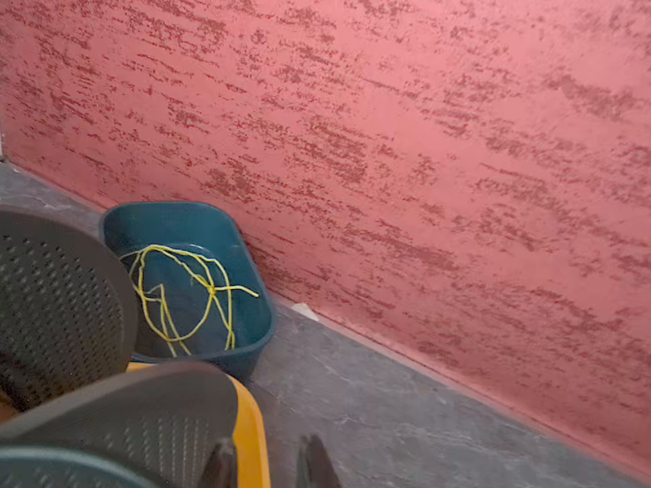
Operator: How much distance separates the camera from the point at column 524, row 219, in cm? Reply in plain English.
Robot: The z-distance from the camera to the point at column 524, row 219 is 47.5 cm.
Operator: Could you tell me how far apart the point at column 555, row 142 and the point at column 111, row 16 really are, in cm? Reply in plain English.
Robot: The point at column 111, row 16 lies at a distance from the point at column 555, row 142 of about 50.0 cm.
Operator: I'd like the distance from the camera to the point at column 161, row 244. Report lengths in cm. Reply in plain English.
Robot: Relative to the camera, the point at column 161, row 244 sits at a depth of 57.5 cm.
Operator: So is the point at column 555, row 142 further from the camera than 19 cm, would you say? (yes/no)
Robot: yes
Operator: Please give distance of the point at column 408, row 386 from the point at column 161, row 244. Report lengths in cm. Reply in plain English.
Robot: The vector from the point at column 408, row 386 to the point at column 161, row 244 has a length of 34.4 cm.
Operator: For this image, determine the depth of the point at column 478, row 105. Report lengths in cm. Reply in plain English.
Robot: The picture puts the point at column 478, row 105 at a depth of 43.7 cm.
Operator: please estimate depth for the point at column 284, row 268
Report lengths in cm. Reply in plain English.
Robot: The distance from the camera to the point at column 284, row 268 is 59.3 cm.
